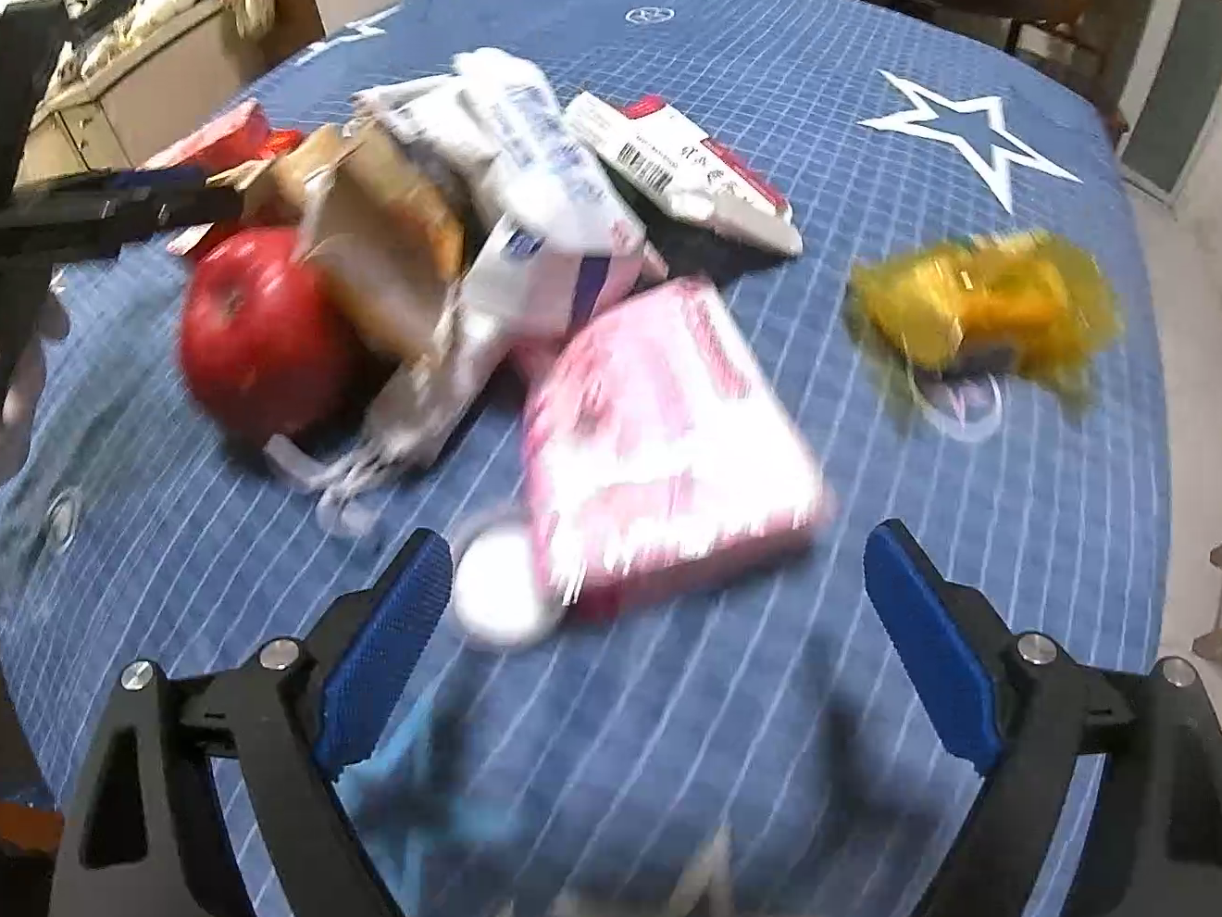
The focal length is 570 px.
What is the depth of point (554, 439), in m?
0.14
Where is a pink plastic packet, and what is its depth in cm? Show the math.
Position in the image: (672, 474)
Edges: (527, 500), (776, 398)
Size in the image = √((776 - 527)² + (500 - 398)²) = 269 px
Real size ≈ 6.9 cm
Distance = focal length × real size / size in the image = 570 × 6.9 / 269 = 14.6 cm
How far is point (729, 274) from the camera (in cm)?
20.2
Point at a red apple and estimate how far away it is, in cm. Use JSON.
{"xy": [266, 345], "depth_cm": 13.3}
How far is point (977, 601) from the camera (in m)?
0.08
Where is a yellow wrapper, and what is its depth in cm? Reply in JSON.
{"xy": [1032, 303], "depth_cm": 15.6}
